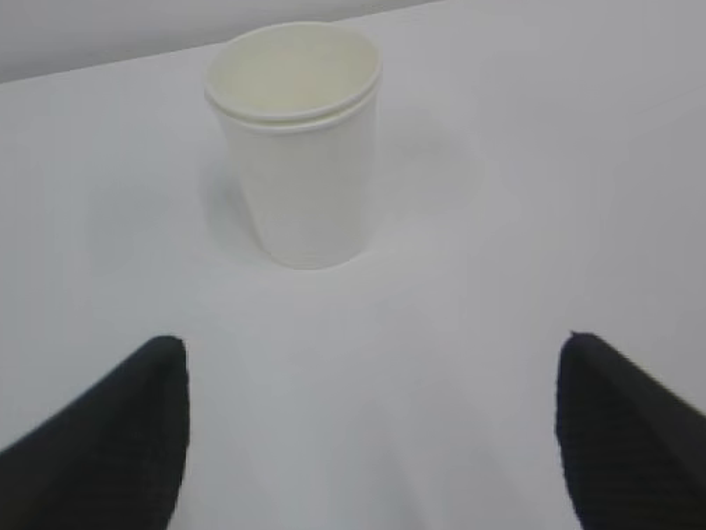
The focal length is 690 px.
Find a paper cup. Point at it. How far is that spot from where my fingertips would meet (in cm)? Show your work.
Where the fingertips would meet: at (373, 386), depth ≈ 12.0 cm
Paper cup: at (291, 88), depth ≈ 29.2 cm
Ahead = object depth - fingertip depth = 29.2 - 12.0 = 17.2 cm
Right of the fingertips ≈ -3.2 cm
Down from the fingertips ≈ -8.1 cm
Straight-line distance = sqrt(ahead^2 + right^2 + down^2) = sqrt(17.2^2 + (-3.2)^2 + (-8.1)^2) = 19.3 cm
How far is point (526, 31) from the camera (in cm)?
46.8
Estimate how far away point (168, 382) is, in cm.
10.8
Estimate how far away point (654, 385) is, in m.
0.10
